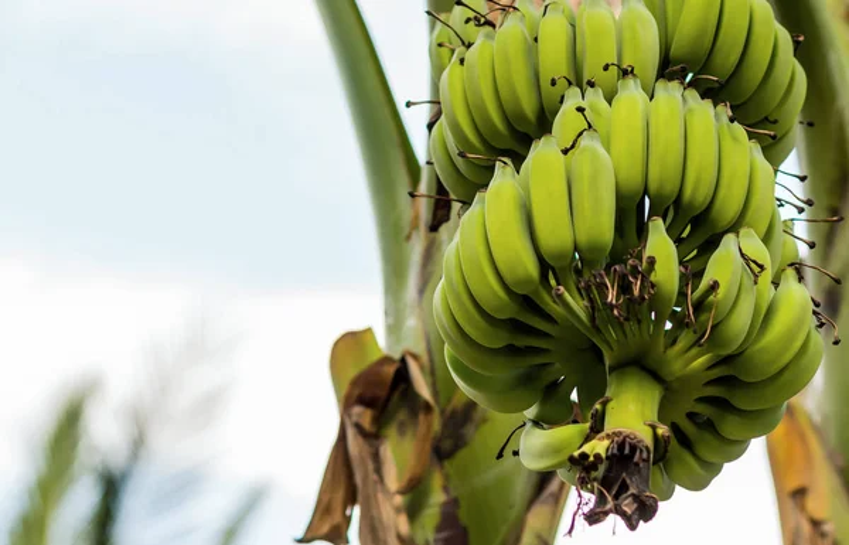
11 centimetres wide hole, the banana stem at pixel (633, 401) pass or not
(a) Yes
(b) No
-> (a)
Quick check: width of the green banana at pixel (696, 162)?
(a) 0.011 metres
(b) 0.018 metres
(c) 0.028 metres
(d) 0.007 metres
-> (c)
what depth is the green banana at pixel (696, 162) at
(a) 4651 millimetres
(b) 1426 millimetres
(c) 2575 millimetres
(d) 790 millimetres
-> (b)
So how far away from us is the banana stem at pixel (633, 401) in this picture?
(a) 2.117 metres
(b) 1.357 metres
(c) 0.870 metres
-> (b)
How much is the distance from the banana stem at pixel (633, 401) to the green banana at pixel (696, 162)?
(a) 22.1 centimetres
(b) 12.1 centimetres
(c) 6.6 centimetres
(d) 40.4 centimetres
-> (a)
